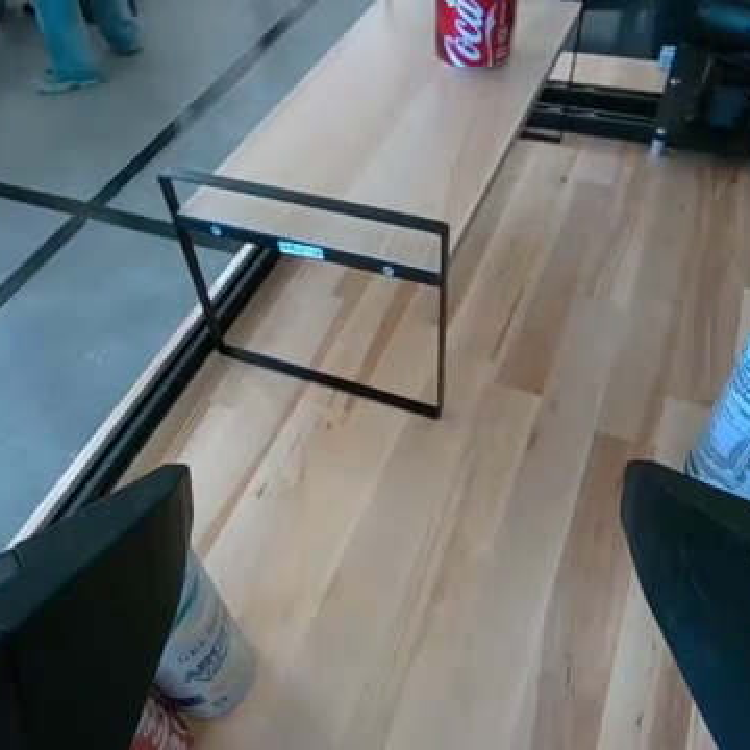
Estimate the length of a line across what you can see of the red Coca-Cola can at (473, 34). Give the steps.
Physical size ≈ 6.1 cm
Edges: (436, 34), (511, 34)
Apparent size = 511 - 436 = 75 px
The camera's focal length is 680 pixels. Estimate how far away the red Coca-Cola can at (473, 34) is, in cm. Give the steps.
Depth = focal length · physical size / apparent size = 680 · 6.1 / 75 = 55.3 cm
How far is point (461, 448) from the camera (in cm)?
50.0
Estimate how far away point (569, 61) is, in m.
0.826
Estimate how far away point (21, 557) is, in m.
0.074
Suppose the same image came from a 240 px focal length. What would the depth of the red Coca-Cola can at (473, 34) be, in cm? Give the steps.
Depth = focal length · physical size / apparent size = 240 · 6.1 / 75 = 19.5 cm
